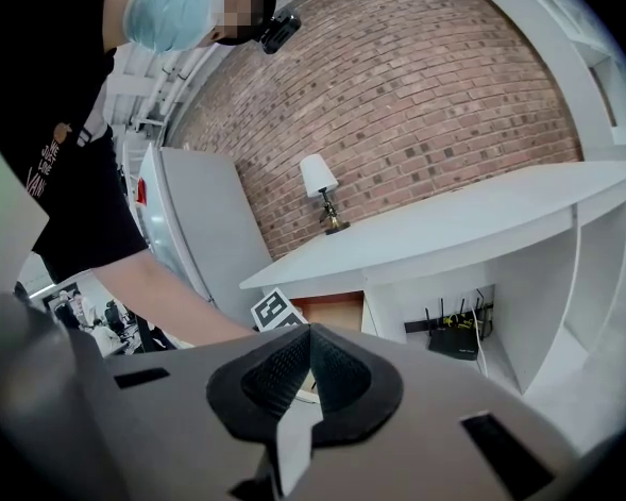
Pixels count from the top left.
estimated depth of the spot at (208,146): 44 inches
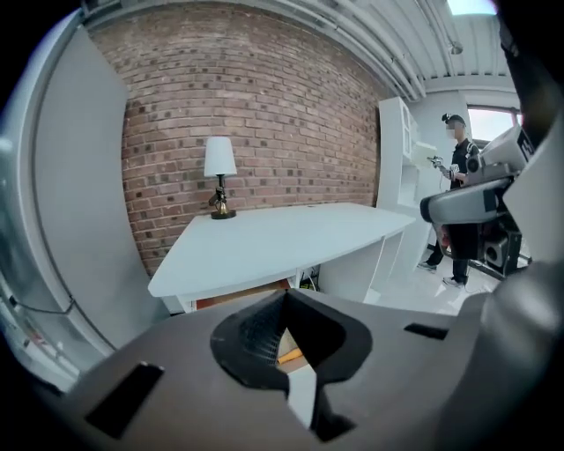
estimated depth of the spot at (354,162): 45 inches
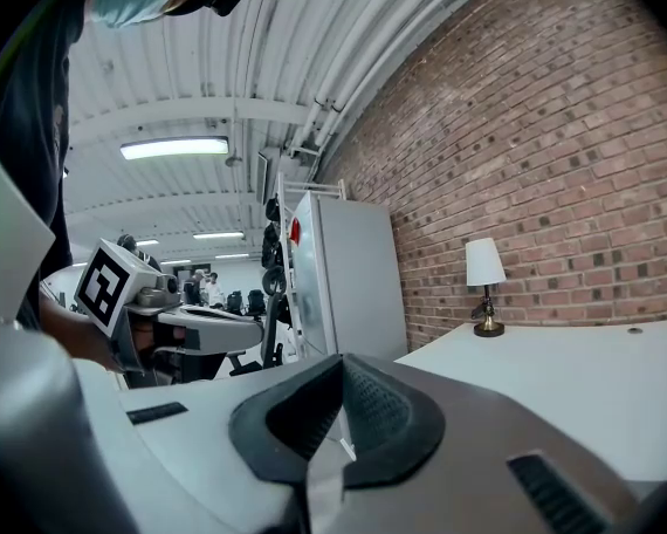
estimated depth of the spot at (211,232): 163 inches
